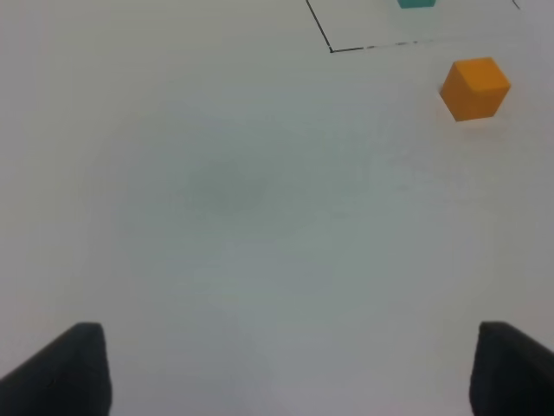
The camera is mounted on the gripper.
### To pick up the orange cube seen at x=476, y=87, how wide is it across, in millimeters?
I'd estimate 61 mm.

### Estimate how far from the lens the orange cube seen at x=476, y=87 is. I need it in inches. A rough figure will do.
That's 18 in.

